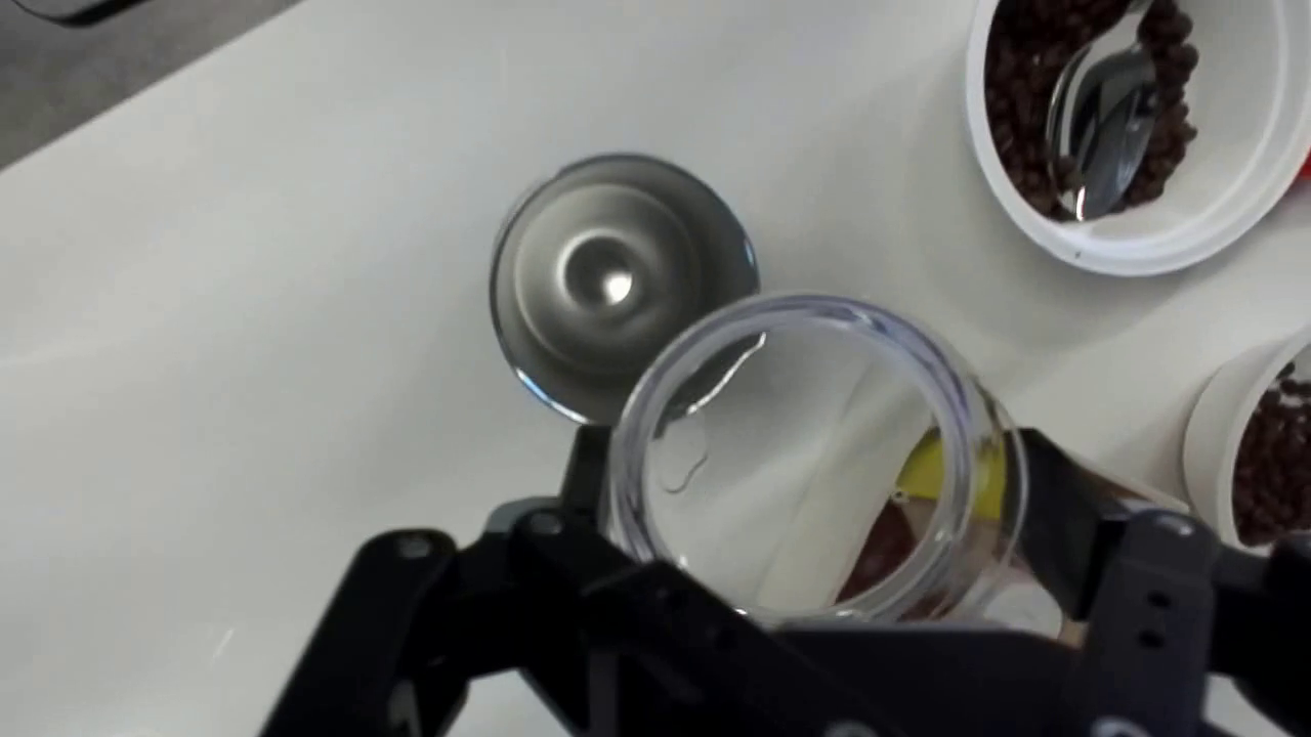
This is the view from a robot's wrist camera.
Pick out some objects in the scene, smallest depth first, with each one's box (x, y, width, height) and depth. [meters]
- metal spoon: [1046, 0, 113, 221], 0.314 m
- white bowl: [965, 0, 346, 276], 0.316 m
- white bowl: [1183, 328, 128, 224], 0.345 m

